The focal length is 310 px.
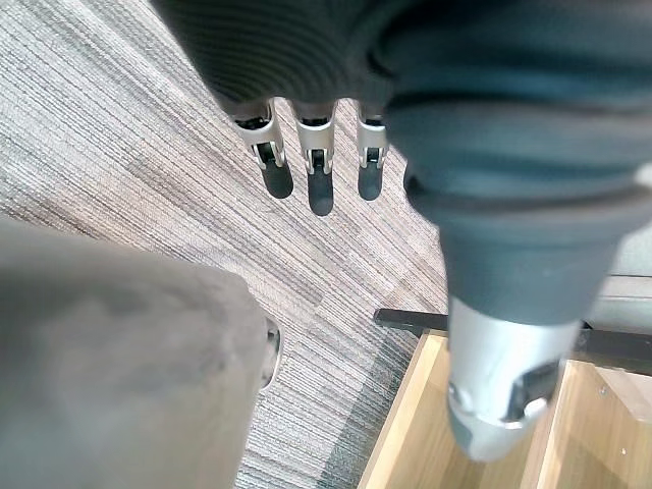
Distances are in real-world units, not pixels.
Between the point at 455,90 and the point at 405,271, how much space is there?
0.515 meters

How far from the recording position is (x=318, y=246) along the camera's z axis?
0.450 m

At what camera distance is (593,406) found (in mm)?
261

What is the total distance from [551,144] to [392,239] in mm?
496

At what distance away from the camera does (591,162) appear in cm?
3.6

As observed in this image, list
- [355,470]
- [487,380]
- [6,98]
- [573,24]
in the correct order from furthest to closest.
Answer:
[355,470] > [6,98] > [487,380] > [573,24]

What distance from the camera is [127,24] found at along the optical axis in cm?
33.7

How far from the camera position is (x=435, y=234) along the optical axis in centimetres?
58.4

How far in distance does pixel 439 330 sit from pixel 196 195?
344mm

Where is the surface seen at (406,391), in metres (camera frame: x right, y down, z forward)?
(0.094, 0.178, 0.396)

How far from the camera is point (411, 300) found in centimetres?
53.9

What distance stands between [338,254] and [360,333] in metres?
0.129

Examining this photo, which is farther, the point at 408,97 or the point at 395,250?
the point at 395,250

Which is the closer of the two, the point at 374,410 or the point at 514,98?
the point at 514,98

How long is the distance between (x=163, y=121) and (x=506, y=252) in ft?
1.324

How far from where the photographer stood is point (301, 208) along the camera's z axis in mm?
439

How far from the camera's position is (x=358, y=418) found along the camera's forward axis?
0.466m

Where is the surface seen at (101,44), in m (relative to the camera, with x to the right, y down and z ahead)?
(-0.247, -0.222, 0.324)

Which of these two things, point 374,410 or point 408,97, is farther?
point 374,410

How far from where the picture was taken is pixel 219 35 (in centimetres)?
4.6

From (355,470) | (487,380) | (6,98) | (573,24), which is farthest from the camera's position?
(355,470)

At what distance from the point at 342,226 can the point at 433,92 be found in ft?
1.430

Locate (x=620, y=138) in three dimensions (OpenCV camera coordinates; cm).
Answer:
(3.2, -1.3, 3.4)
